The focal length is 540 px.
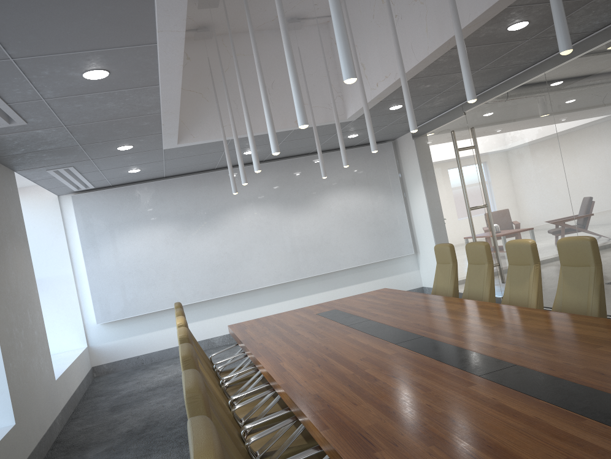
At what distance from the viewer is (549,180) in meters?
7.51

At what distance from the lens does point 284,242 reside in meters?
11.1

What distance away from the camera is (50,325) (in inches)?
399

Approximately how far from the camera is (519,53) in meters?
6.51

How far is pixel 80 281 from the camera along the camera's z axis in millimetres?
10336

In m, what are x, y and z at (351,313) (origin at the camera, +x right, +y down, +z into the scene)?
(0.53, 0.96, 6.22)

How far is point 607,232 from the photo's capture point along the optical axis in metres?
6.70

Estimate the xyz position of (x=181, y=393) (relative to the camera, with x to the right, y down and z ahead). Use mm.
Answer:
(-1766, 2340, 7778)

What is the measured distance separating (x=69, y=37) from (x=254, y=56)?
158 centimetres

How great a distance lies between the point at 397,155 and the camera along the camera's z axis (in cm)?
1200

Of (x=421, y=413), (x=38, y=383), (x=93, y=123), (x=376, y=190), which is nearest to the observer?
(x=421, y=413)

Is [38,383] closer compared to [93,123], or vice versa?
[93,123]

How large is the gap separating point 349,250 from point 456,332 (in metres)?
7.12

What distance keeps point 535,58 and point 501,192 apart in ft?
7.51

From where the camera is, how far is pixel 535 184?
25.6 feet

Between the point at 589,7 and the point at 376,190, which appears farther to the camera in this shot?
the point at 376,190

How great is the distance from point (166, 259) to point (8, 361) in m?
4.98

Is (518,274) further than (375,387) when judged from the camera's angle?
Yes

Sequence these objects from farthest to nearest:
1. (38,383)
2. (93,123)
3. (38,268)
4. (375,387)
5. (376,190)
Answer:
1. (376,190)
2. (38,268)
3. (38,383)
4. (93,123)
5. (375,387)

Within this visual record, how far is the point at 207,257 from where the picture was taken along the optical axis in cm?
1074

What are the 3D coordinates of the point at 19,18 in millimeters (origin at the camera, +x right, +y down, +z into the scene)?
(-1702, -1255, 3232)

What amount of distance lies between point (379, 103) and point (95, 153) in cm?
399

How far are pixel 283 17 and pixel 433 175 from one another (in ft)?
24.1
